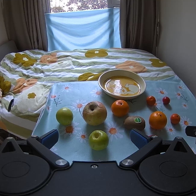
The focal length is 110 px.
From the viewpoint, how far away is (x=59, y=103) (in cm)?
42.0

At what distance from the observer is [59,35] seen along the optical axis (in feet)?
4.809

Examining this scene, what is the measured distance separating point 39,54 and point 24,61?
1.078 feet

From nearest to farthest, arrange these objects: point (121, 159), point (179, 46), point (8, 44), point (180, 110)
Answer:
point (121, 159) < point (180, 110) < point (179, 46) < point (8, 44)

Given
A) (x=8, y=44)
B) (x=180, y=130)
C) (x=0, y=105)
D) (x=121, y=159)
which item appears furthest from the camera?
(x=8, y=44)

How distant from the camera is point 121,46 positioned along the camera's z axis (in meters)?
1.565

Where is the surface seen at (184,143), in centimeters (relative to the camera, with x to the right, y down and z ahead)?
(7.7, 3.9, 7.1)

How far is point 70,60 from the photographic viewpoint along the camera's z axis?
1.110m

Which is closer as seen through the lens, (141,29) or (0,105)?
(0,105)

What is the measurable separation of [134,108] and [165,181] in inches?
14.18

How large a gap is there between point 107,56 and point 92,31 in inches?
25.96

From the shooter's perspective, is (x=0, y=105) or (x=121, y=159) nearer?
(x=121, y=159)

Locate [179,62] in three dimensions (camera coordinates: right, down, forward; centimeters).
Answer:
(90.7, -41.0, 96.0)

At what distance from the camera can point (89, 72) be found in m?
0.951

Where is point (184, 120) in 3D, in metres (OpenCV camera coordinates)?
(0.333, 0.078, 0.330)

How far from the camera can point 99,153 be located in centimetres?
27.2

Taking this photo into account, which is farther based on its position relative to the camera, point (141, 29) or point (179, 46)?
point (141, 29)

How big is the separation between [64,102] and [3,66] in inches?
40.73

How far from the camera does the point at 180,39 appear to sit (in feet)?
2.788

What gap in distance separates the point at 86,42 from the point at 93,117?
156.5 centimetres

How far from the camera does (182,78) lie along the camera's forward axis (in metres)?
0.950

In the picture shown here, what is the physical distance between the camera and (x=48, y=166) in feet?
0.171

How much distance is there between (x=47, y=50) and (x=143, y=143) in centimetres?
187.3
